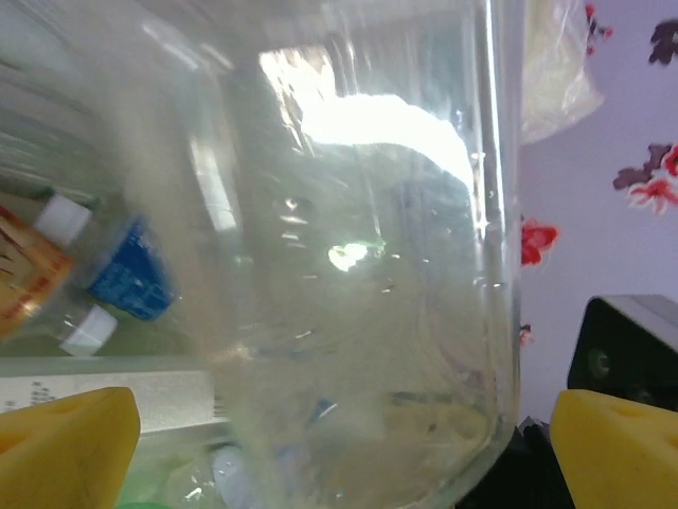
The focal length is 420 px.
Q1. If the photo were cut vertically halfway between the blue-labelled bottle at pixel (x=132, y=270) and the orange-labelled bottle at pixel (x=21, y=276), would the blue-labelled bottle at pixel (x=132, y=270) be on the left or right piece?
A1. Right

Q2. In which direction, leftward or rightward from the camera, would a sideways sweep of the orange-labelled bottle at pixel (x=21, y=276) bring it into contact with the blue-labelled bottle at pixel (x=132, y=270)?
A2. Rightward

